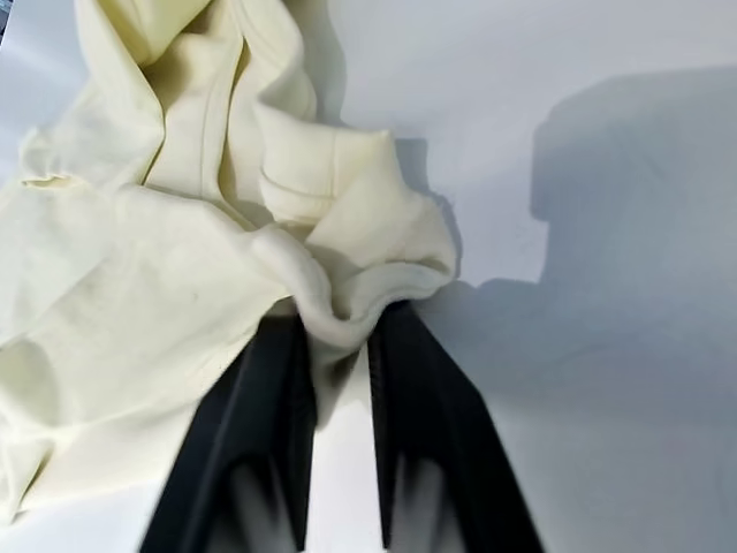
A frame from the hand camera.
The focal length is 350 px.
Along the camera's viewing axis, the spot at <309, 106> is 12 centimeters out.
The spot at <81, 400> lies at roughly 16 centimeters from the camera.
Relative to the spot at <325, 163>, the spot at <82, 394> is further back by 5 centimeters.
The spot at <60, 383> lies at roughly 16 centimeters from the camera.
The camera's distance to the spot at <78, 358> comes out to 16 centimeters.
The distance from the spot at <82, 394> to the spot at <198, 201> is 10 centimeters.
The segment joining the spot at <309, 106> and the spot at <325, 163> has a length of 3 centimeters.
